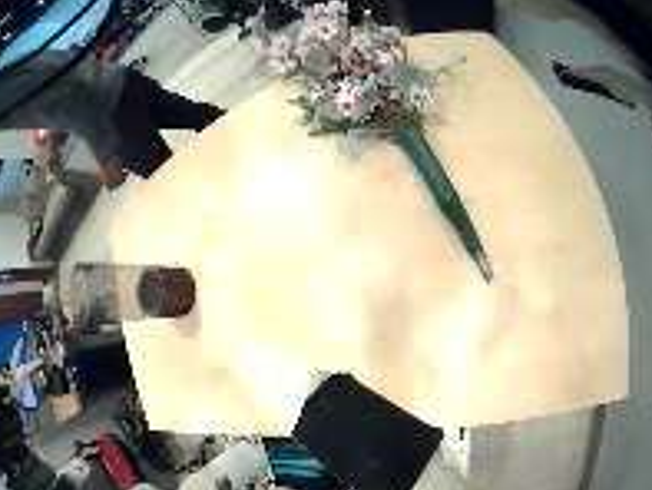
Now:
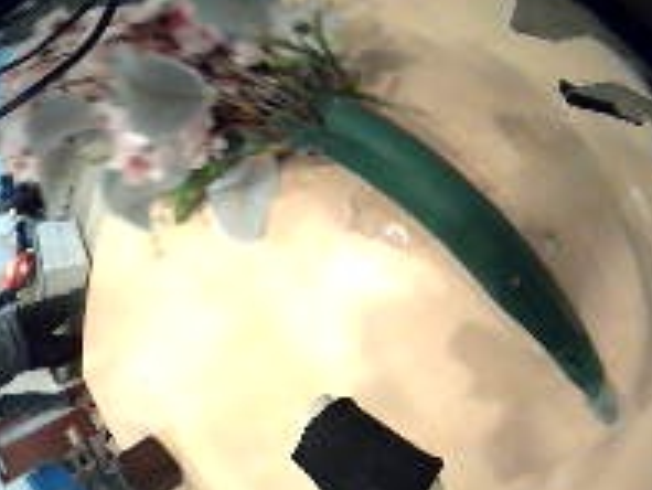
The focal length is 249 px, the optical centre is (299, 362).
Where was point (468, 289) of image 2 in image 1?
[432, 208]
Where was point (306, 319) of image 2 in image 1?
[361, 199]
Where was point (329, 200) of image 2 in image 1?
[390, 160]
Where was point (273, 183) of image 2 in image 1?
[371, 143]
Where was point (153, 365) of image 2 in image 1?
[231, 208]
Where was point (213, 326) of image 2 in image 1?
[303, 190]
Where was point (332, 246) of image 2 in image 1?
[385, 176]
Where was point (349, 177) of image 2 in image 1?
[403, 154]
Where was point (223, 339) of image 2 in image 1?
[307, 198]
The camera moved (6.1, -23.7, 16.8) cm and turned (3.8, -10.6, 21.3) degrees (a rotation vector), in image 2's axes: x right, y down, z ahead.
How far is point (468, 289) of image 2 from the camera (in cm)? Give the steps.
Match in image 1: (432, 208)
Lens distortion: too large to triangulate
Estimated depth ≈ 12.7 cm
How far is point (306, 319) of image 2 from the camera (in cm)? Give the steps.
Match in image 1: (361, 199)
Lens distortion: too large to triangulate
Estimated depth ≈ 18.9 cm
